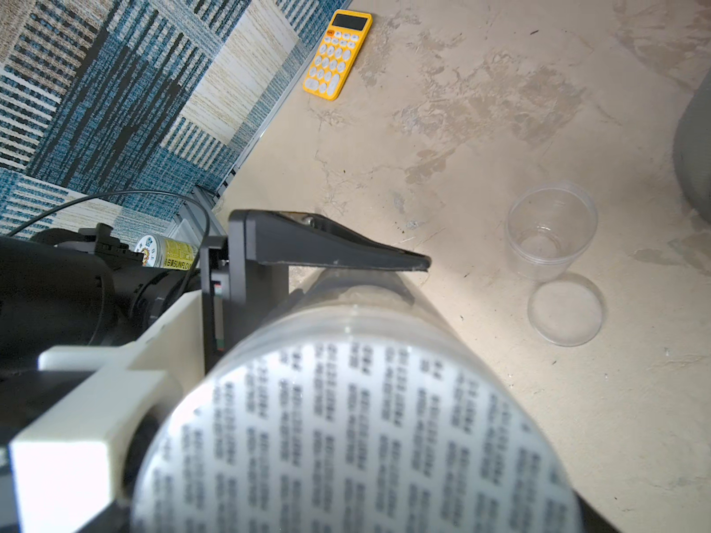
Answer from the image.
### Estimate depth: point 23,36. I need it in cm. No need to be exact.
approximately 38 cm

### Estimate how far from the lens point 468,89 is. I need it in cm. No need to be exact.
approximately 42 cm

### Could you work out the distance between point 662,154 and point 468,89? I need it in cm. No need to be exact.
approximately 23 cm

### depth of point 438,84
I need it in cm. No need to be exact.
approximately 44 cm

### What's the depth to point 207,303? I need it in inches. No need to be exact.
approximately 5 in

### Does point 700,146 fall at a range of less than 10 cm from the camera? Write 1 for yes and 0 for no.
0

